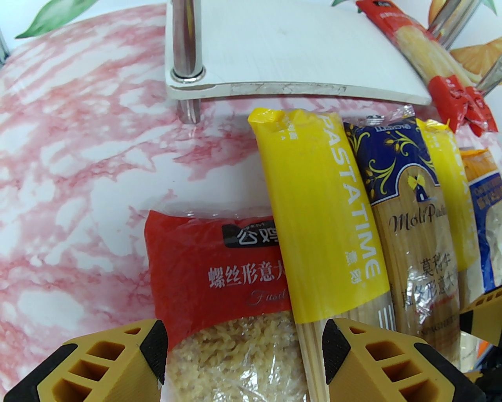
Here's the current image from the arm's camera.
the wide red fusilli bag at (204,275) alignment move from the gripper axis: Left by 1.7 centimeters; down by 3.5 centimeters.
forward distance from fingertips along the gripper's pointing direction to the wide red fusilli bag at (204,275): 6.7 centimeters.
